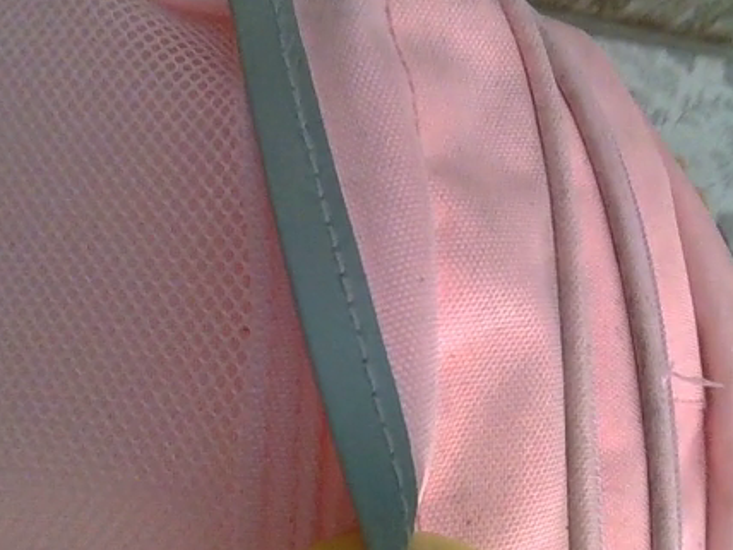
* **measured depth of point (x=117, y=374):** 4.0 inches.
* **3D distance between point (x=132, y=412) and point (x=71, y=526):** 0.8 inches.
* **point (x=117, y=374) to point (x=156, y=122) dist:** 1.6 inches.
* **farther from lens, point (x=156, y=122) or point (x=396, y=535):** Point (x=156, y=122).
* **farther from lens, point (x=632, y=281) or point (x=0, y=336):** Point (x=632, y=281).
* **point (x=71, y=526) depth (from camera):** 3.9 inches.
